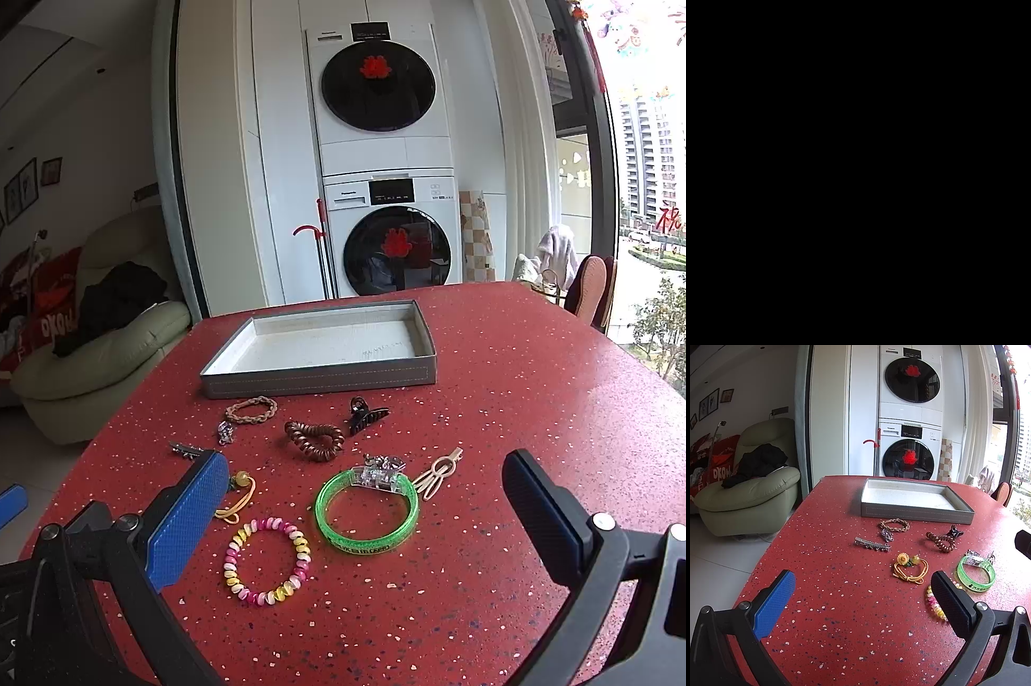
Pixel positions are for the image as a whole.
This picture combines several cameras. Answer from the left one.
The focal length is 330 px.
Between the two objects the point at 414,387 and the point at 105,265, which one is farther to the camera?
the point at 105,265

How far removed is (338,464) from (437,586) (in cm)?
13.8

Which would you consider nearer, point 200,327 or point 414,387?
point 414,387

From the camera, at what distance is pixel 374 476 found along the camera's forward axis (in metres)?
0.23

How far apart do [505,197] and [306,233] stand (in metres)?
1.05

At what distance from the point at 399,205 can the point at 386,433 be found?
4.177 ft

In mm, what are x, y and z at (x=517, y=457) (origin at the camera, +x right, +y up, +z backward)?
(56, -37, -89)

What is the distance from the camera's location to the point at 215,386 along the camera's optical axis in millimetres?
386

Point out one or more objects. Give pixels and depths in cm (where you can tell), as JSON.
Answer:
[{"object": "grey tray", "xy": [320, 381], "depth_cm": 36.8}, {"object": "red speckled table", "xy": [531, 402], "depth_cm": 29.7}, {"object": "beige hairpin", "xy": [439, 475], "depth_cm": 23.1}, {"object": "brown coil hair tie", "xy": [315, 439]}, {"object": "brown braided bracelet", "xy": [251, 409]}, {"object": "pink-yellow coil bracelet", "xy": [268, 561]}]

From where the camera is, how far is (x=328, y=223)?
54.49 inches

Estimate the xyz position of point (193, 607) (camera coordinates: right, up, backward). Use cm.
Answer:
(-10.6, -17.5, -14.7)

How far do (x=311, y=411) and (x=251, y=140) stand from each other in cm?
127.0

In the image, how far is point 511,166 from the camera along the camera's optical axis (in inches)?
44.16

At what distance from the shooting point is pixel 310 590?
0.16m

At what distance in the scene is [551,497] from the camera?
0.222 ft

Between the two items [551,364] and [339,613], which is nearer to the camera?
[339,613]

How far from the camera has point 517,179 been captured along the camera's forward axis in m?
1.11

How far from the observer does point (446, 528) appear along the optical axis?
19.0 cm
